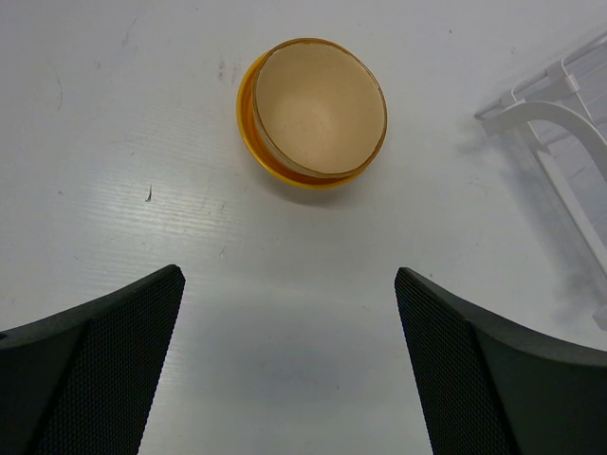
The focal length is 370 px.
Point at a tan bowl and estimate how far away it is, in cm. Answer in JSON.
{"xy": [317, 103], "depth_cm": 33.8}
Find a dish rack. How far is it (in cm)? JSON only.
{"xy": [565, 95], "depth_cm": 30.5}
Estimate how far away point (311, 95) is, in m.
0.333
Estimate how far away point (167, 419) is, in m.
0.307
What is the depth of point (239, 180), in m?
0.339
